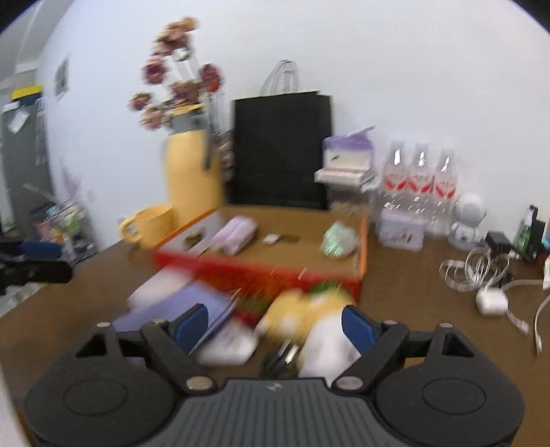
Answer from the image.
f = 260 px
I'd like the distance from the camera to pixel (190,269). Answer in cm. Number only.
35.8
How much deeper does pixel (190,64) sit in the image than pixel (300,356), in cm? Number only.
39.8
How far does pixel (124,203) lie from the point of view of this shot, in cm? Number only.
116.8
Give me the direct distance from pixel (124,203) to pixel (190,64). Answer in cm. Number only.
81.6
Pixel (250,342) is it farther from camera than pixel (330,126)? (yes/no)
No
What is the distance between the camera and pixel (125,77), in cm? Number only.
82.3
